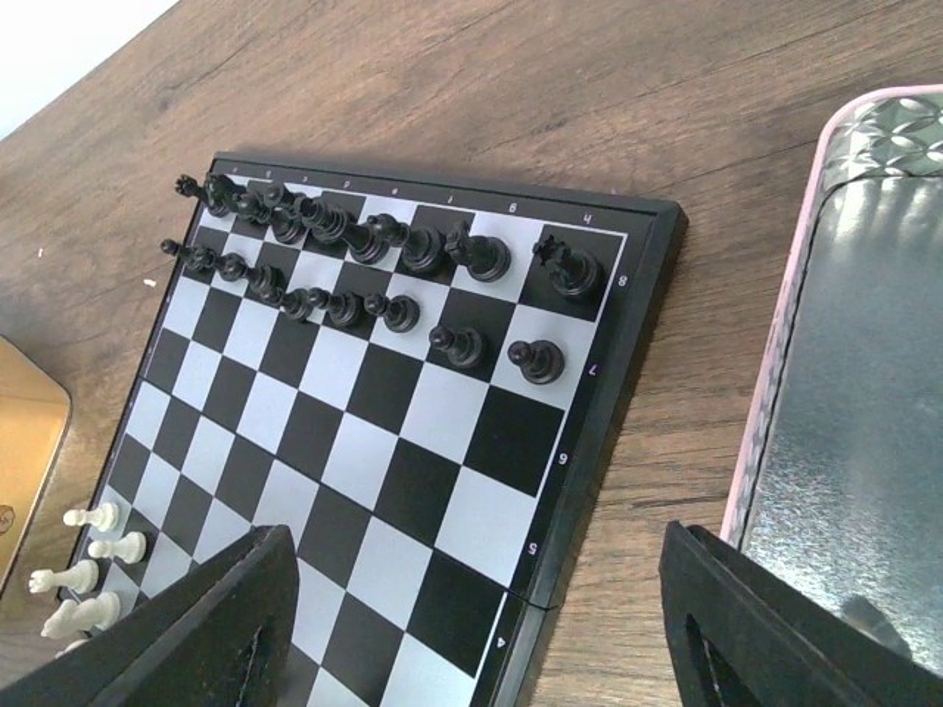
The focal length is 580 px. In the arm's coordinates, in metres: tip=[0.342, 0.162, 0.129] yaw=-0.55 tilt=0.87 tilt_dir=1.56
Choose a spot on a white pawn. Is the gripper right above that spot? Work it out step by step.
White pawn: pixel (80, 578)
Where the gripper would land: (654, 540)
Gap right in the image ≈ -0.303 m
Gap up in the image ≈ -0.028 m
Image right, in the arm's axes = (cos(yaw), sin(yaw)) = (cos(-0.55), sin(-0.55)) = (0.853, -0.523)
Image up, in the arm's axes = (-sin(yaw), cos(yaw)) = (0.523, 0.853)
Move = gap right · image right + gap up · image up = -0.303 · (0.853, -0.523) + (-0.028) · (0.523, 0.853) = (-0.273, 0.135) m
Goal = tip + move = (0.342, 0.162) + (-0.273, 0.135) = (0.069, 0.297) m
Length of the move = √((-0.273)² + 0.135²) = 0.305 m
Lined up (within 0.02 m)? 0.305 ≥ 0.02, so no
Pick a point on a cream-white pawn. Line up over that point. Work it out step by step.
Cream-white pawn: pixel (96, 611)
Where the gripper would land: (654, 540)
Gap right in the image ≈ -0.277 m
Gap up in the image ≈ -0.042 m
Image right, in the arm's axes = (cos(yaw), sin(yaw)) = (cos(-0.55), sin(-0.55)) = (0.853, -0.523)
Image up, in the arm's axes = (-sin(yaw), cos(yaw)) = (0.523, 0.853)
Move = gap right · image right + gap up · image up = -0.277 · (0.853, -0.523) + (-0.042) · (0.523, 0.853) = (-0.258, 0.109) m
Goal = tip + move = (0.342, 0.162) + (-0.258, 0.109) = (0.084, 0.271) m
Length of the move = √((-0.258)² + 0.109²) = 0.280 m
Lined up already (within 0.02 m)? 0.280 ≥ 0.02, so no
